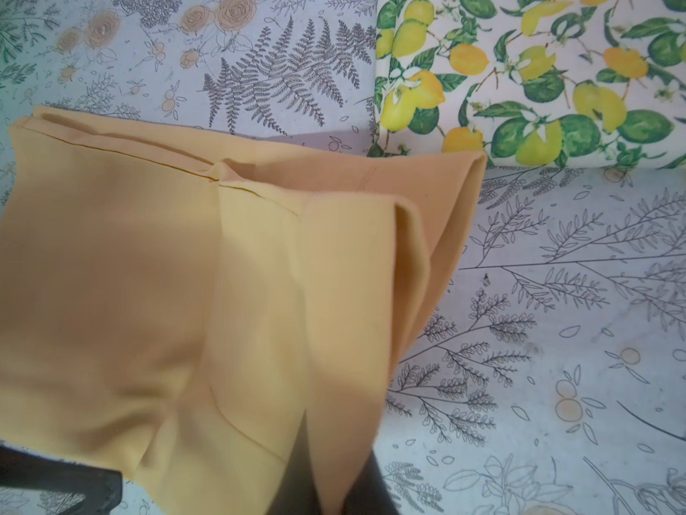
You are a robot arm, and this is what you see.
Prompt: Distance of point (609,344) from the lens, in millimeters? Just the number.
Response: 168

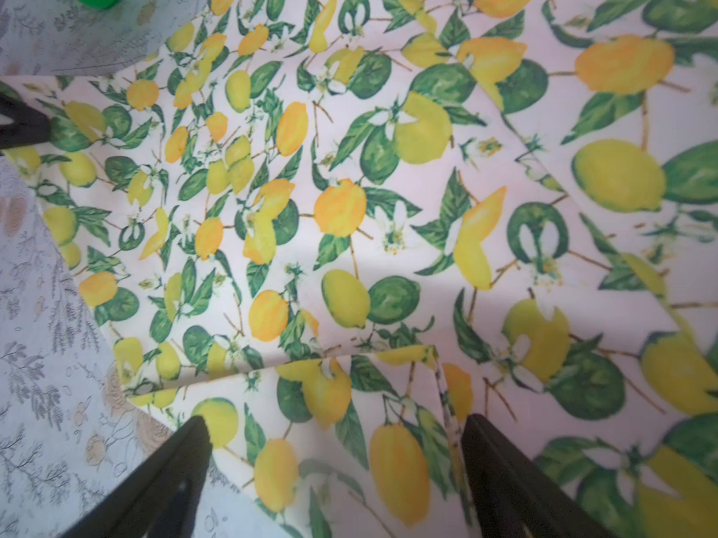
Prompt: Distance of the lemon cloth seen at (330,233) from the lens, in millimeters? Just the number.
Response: 135

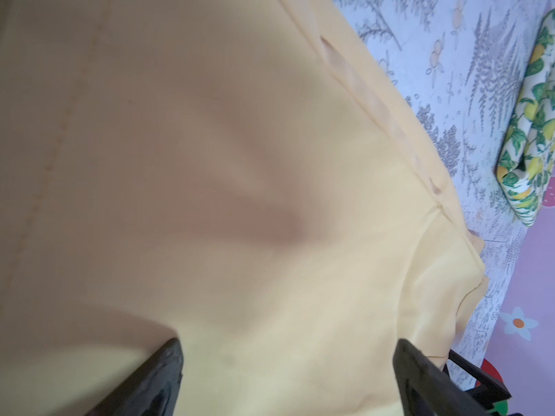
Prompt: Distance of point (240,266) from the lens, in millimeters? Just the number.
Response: 102

